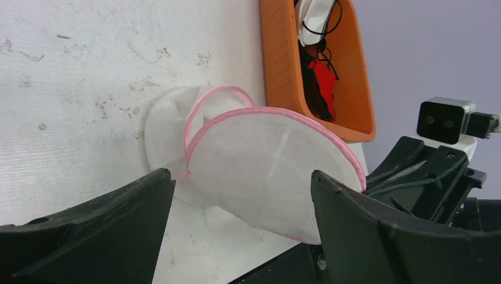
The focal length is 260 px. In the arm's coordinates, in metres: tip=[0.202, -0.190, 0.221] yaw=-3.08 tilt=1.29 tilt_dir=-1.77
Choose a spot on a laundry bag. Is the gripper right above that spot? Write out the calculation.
Laundry bag: pixel (256, 149)
Spot straight below the gripper: (123, 198)
Error right in the picture ≈ 0.044 m
Error up in the picture ≈ 0.030 m
Picture right, in the arm's axes = (cos(yaw), sin(yaw)) = (cos(-3.08), sin(-3.08)) = (-0.998, -0.062)
Picture up, in the arm's axes = (-sin(yaw), cos(yaw)) = (0.062, -0.998)
Move = error right × picture right + error up × picture up = 0.044 × (-0.998, -0.062) + 0.030 × (0.062, -0.998) = (-0.042, -0.033) m
Target = tip + move = (0.202, -0.190) + (-0.042, -0.033) = (0.160, -0.223) m
Distance to move = √((-0.042)² + (-0.033)²) = 0.053 m
Lined up (within 0.02 m)? 0.053 ≥ 0.02, so no
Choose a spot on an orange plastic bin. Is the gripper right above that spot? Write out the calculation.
Orange plastic bin: pixel (289, 91)
Spot straight below the gripper: (123, 198)
Error right in the picture ≈ 0.210 m
Error up in the picture ≈ 0.186 m
Picture right, in the arm's axes = (cos(yaw), sin(yaw)) = (cos(-3.08), sin(-3.08)) = (-0.998, -0.062)
Picture up, in the arm's axes = (-sin(yaw), cos(yaw)) = (0.062, -0.998)
Move = error right × picture right + error up × picture up = 0.210 × (-0.998, -0.062) + 0.186 × (0.062, -0.998) = (-0.198, -0.199) m
Target = tip + move = (0.202, -0.190) + (-0.198, -0.199) = (0.004, -0.389) m
Distance to move = √((-0.198)² + (-0.199)²) = 0.281 m
Lined up (within 0.02 m)? 0.281 ≥ 0.02, so no
